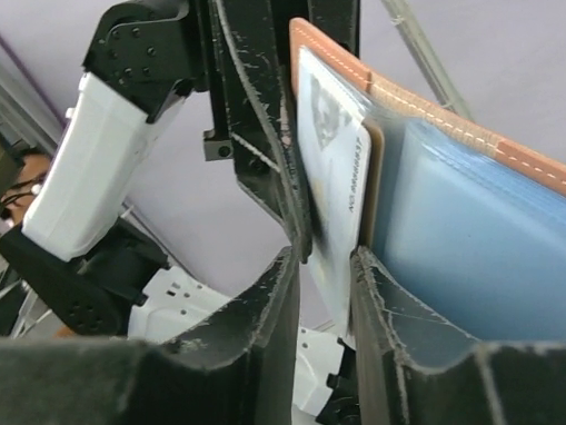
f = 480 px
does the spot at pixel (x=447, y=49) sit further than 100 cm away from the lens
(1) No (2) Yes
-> (1) No
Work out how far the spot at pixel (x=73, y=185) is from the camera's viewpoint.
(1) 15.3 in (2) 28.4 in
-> (1) 15.3 in
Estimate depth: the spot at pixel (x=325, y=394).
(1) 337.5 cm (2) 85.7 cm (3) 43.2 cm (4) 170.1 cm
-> (3) 43.2 cm
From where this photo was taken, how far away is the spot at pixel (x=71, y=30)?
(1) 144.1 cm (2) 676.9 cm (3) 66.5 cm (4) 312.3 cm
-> (3) 66.5 cm
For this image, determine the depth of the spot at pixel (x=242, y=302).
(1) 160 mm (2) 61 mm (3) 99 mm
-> (3) 99 mm
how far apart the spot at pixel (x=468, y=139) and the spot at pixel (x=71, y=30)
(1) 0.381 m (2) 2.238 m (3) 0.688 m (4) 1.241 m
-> (3) 0.688 m
